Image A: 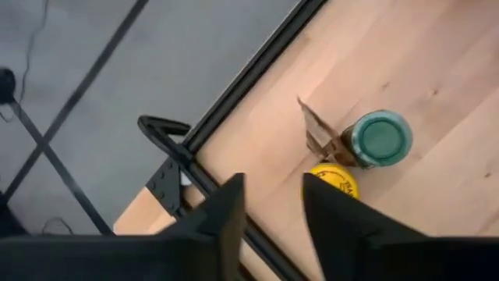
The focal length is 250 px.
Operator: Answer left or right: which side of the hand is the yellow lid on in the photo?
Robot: right
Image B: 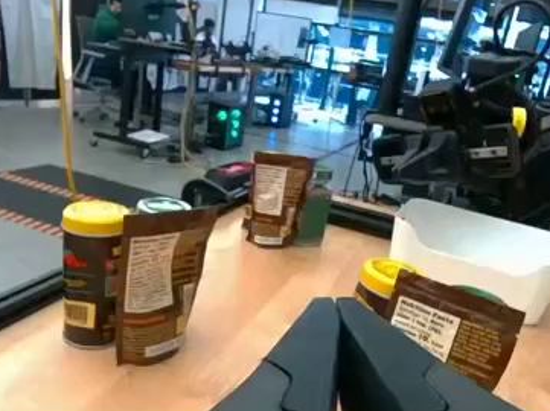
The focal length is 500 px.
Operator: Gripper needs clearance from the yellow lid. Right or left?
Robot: left
